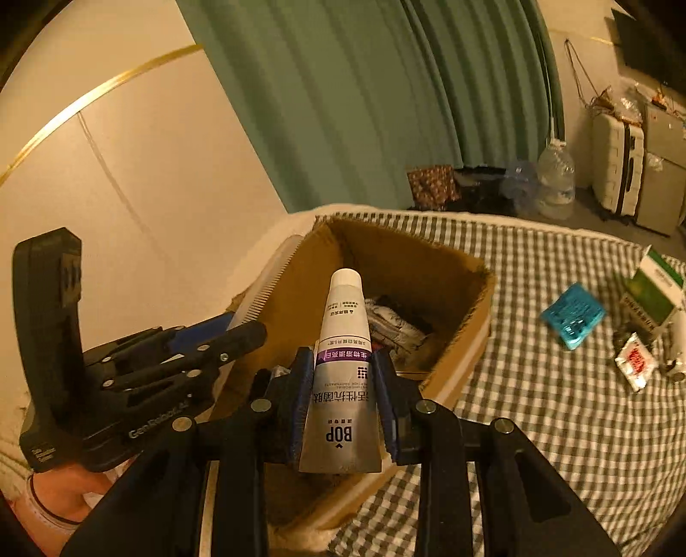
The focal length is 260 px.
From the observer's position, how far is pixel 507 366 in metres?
0.255

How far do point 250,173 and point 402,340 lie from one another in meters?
0.521

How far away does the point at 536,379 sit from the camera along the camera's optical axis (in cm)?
22.9

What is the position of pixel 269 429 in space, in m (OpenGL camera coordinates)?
(-0.023, -0.045, -0.072)

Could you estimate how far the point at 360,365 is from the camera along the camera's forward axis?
0.368 feet

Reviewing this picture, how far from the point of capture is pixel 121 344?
0.134 m

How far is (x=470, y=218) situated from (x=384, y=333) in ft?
0.925

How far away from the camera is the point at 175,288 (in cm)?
48.0

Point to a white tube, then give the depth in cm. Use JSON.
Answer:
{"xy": [343, 338], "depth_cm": 12.2}

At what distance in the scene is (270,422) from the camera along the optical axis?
0.074 meters

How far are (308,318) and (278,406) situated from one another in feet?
0.942

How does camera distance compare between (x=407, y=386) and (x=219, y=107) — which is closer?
(x=407, y=386)

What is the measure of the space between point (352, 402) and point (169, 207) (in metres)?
0.533

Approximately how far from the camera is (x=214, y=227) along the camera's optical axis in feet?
1.735

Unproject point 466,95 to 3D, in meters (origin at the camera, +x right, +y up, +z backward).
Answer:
(0.852, 1.326, -1.318)

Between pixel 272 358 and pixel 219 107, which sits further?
pixel 219 107

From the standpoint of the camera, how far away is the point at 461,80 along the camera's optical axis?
1244 millimetres

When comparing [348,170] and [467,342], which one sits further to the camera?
[348,170]
